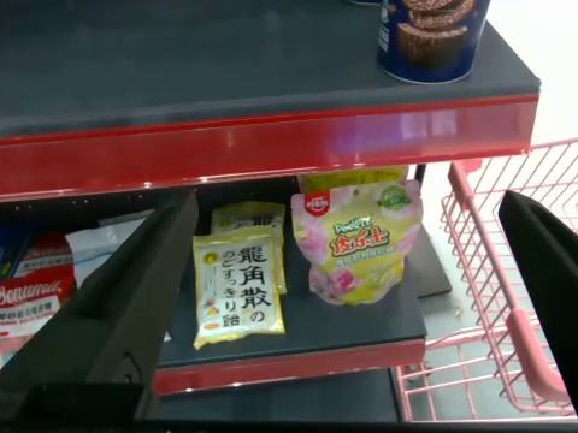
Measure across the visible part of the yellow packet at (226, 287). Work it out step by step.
Real span ≈ 12.1 cm
Opposite edges: (196, 291), (274, 281)
Span in pixels = √((274 − 196)² + (291 − 281)²) = 79 px
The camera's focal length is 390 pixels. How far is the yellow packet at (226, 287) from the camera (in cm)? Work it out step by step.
Distance = focal length × real span ÷ span in pixels = 390 × 12.1 ÷ 79 = 59.7 cm
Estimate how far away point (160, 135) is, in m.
0.24
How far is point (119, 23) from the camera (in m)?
0.34
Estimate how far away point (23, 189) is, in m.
0.24
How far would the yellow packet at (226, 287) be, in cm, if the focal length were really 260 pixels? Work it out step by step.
Distance = focal length × real span ÷ span in pixels = 260 × 12.1 ÷ 79 = 39.8 cm
